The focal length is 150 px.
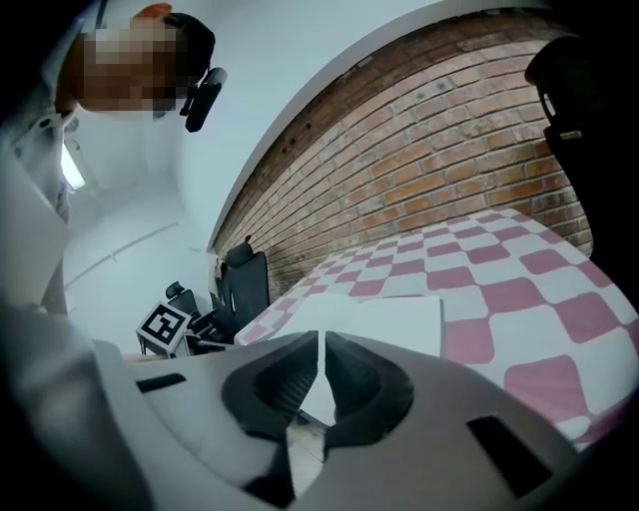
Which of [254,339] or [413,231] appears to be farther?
[413,231]

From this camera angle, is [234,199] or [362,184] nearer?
[362,184]

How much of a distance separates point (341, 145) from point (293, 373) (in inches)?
28.02

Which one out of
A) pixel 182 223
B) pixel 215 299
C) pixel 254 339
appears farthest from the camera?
pixel 182 223

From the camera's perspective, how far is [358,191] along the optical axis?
59.7 centimetres

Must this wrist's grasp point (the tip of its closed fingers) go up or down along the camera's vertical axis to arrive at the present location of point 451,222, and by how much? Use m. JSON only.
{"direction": "up", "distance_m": 0.170}

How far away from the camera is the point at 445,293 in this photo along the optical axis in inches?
7.99

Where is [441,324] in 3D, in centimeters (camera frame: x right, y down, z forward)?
(16.2, 9.3, 16.1)

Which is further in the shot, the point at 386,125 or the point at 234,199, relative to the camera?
the point at 234,199

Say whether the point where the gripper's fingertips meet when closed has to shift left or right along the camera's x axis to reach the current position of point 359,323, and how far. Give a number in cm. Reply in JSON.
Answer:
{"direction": "right", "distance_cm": 7.4}

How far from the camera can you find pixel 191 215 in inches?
75.29

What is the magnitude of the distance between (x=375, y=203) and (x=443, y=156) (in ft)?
1.002

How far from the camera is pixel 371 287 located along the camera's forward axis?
0.335m

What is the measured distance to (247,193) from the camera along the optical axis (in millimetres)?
1045

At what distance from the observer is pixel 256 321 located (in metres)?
0.446

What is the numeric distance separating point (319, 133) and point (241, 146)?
46.4cm

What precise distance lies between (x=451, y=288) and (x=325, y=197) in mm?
631

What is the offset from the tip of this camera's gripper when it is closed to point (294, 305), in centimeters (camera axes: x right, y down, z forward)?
(-7.4, 9.8, 33.0)

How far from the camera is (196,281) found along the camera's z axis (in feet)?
6.769

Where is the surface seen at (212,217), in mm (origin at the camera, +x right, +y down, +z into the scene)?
(-1125, -399, 1339)

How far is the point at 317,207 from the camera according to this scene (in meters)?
0.754

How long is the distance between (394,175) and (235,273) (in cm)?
119.0

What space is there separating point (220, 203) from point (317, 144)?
98.4 cm

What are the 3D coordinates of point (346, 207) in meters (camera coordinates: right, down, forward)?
(0.117, -0.220, 0.661)

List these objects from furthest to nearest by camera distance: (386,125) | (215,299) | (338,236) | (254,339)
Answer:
(215,299) → (338,236) → (386,125) → (254,339)

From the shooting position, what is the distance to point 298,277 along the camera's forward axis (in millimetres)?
1131

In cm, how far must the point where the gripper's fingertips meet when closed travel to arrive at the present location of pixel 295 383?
4.1
